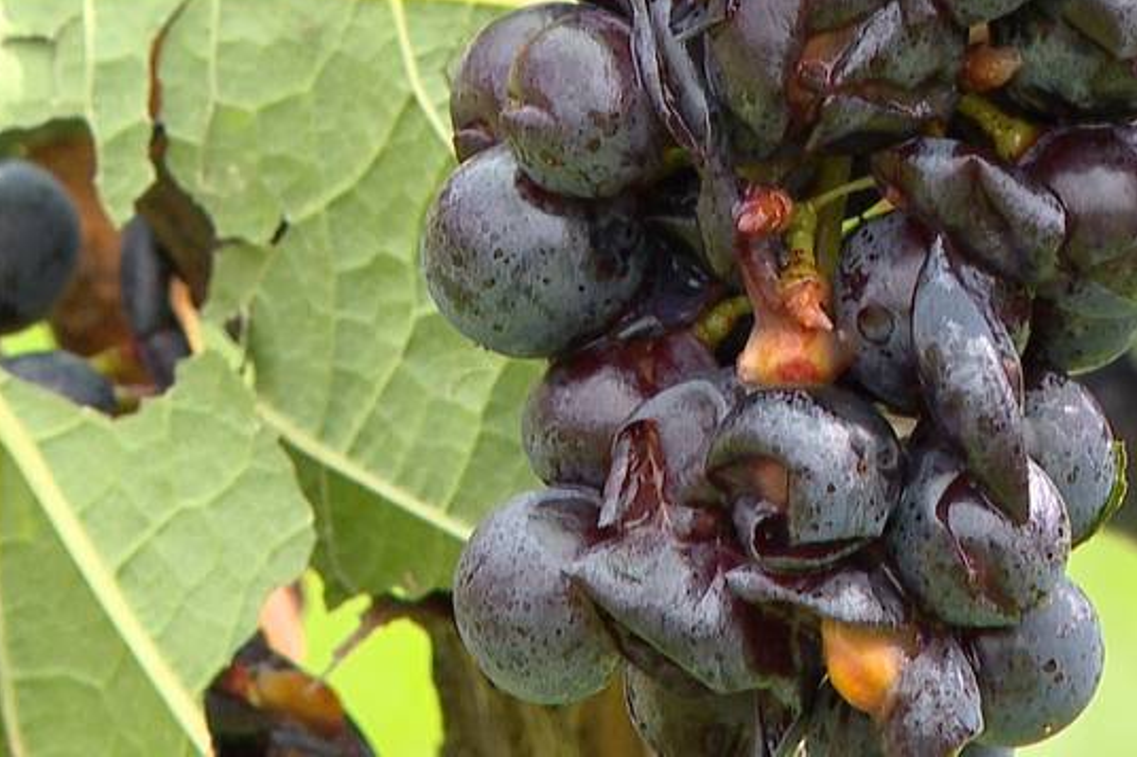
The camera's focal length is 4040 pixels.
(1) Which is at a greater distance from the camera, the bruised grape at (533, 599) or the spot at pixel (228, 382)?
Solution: spot at pixel (228, 382)
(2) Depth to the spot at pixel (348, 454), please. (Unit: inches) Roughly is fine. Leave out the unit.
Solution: 15
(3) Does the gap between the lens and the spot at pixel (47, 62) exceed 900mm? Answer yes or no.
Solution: No.
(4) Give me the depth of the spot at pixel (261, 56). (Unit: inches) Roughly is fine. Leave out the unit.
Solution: 15
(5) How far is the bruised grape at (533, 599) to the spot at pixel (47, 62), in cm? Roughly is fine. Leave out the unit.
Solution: 12
